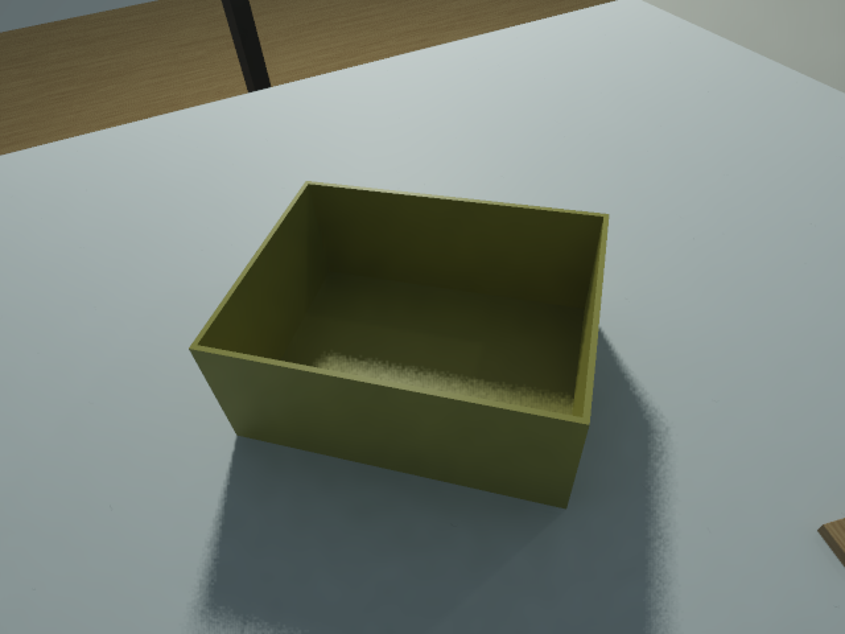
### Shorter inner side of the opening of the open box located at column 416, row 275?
18.4 cm

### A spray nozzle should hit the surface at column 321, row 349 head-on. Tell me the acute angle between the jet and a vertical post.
0 deg

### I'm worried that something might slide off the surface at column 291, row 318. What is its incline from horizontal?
90 deg

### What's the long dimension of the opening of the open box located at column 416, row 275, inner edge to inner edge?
24.4 cm

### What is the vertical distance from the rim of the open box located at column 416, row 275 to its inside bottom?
10.1 cm

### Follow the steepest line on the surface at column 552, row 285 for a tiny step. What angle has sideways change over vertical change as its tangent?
0 deg

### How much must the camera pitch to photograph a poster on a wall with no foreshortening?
47 deg

